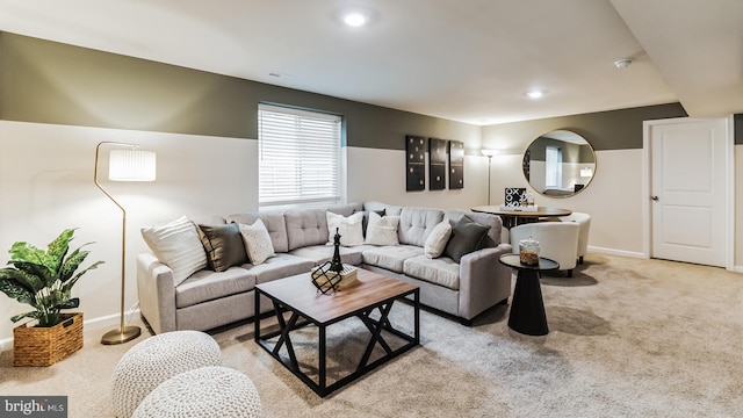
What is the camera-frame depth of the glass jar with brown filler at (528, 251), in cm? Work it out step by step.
Edges: (529, 237), (529, 265)
True size across the view ≈ 22.6 cm
Apparent size = 265 − 237 = 28 px
Focal length ≈ 350 px
Depth = focal length × true size / apparent size = 350 × 22.6 / 28 = 282.5 cm
